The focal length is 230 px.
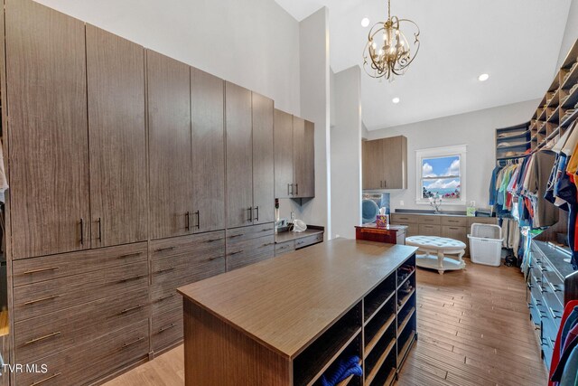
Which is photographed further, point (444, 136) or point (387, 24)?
point (444, 136)

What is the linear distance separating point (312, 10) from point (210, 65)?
2.13 m

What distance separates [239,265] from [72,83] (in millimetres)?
2068

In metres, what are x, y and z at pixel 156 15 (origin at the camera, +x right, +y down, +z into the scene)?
(-1.35, -1.81, 2.33)

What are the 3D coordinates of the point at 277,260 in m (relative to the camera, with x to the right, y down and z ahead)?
(-0.09, 0.53, 1.79)

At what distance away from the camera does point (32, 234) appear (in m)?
1.39

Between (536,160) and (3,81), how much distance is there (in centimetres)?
412

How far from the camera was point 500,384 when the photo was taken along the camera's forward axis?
65.2 inches

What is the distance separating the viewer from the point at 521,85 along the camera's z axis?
13.4 feet

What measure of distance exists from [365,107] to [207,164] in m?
4.52

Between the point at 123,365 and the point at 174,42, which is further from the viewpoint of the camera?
the point at 174,42

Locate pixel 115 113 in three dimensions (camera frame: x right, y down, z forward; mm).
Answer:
(-1306, -597, 1717)

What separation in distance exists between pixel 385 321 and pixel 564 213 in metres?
2.19

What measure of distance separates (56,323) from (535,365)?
3505 millimetres

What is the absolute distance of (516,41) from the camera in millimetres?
3410

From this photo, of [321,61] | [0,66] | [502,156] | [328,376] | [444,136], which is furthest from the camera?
[444,136]

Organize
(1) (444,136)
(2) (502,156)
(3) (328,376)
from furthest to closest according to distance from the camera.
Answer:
(1) (444,136) → (2) (502,156) → (3) (328,376)

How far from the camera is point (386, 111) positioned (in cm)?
548

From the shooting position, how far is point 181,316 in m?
2.10

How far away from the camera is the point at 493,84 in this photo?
417 centimetres

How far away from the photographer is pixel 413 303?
211cm

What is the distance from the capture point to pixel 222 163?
242 cm

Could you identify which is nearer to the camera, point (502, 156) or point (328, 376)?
point (328, 376)
